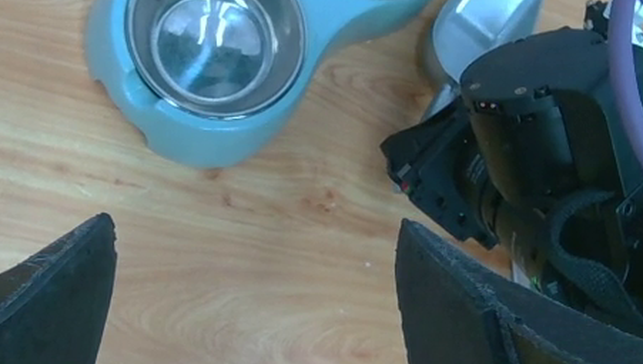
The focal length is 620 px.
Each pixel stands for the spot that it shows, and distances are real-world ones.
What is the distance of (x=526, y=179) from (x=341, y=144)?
226 millimetres

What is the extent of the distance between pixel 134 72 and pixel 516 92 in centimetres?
23.3

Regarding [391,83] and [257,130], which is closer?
[257,130]

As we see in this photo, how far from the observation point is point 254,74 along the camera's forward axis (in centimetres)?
42.1

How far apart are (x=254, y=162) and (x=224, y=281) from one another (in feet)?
0.287

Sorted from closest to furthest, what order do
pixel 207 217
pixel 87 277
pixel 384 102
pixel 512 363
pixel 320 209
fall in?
1. pixel 512 363
2. pixel 87 277
3. pixel 207 217
4. pixel 320 209
5. pixel 384 102

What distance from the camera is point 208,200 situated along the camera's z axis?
0.427 meters

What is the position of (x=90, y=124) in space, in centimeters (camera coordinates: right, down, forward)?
(-15.7, -3.9, 40.2)

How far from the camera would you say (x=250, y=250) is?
434 mm

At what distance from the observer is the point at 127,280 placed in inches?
15.74

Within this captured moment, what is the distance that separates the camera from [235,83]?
41.9cm

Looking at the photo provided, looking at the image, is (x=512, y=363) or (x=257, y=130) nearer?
(x=512, y=363)

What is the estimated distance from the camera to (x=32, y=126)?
0.387 metres

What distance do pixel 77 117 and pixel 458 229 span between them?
0.257 meters

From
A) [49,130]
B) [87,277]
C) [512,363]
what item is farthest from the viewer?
[49,130]

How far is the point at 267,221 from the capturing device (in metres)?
0.442

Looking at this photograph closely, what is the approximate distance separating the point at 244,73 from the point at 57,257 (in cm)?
32.6

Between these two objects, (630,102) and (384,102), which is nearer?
(630,102)

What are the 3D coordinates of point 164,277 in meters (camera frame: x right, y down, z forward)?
(-0.107, 0.064, 0.409)

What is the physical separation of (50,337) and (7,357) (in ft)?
0.056

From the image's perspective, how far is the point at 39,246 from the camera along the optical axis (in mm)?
381

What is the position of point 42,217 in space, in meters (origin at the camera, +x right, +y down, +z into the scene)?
(-0.182, 0.023, 0.384)

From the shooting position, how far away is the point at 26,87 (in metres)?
0.389
